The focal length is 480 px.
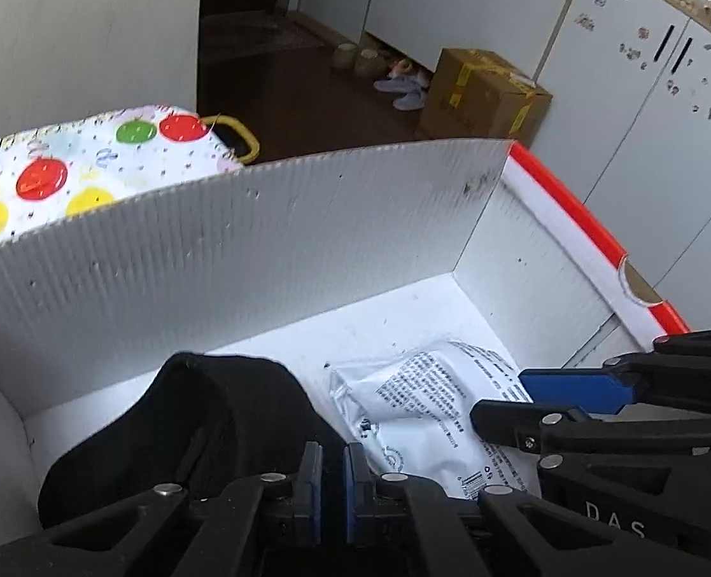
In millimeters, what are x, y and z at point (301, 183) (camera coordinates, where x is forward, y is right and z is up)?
(189, -21, 43)

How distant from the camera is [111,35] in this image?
2.808 ft

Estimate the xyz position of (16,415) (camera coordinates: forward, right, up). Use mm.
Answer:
(180, -162, -57)

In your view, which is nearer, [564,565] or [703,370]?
[564,565]

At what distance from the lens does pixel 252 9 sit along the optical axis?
98.14 inches

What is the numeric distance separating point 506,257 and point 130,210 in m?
0.198

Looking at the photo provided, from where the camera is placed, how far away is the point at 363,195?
21.3cm

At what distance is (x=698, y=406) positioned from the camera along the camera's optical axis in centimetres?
13.4

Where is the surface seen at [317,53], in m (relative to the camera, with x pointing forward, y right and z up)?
(2.283, -0.185, 1.241)

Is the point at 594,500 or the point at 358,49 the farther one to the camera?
the point at 358,49

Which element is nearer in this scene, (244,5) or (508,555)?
(508,555)

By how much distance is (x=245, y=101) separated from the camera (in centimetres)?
182.8

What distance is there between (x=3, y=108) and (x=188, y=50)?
462mm

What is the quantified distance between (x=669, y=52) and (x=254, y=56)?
5.968 ft

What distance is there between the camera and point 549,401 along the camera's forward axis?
181 mm

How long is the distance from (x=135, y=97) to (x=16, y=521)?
1.134 meters

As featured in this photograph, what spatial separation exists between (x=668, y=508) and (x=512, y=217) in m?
0.191

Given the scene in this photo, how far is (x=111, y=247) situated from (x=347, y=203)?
10.3cm

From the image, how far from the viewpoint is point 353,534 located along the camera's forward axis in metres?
0.090

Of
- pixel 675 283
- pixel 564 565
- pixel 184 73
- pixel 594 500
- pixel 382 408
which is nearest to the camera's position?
pixel 564 565

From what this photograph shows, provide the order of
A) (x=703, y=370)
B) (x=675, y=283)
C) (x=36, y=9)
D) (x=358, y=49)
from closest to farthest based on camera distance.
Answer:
(x=703, y=370) → (x=36, y=9) → (x=675, y=283) → (x=358, y=49)

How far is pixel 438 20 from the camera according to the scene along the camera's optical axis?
1.801 m

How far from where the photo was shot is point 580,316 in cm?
22.4
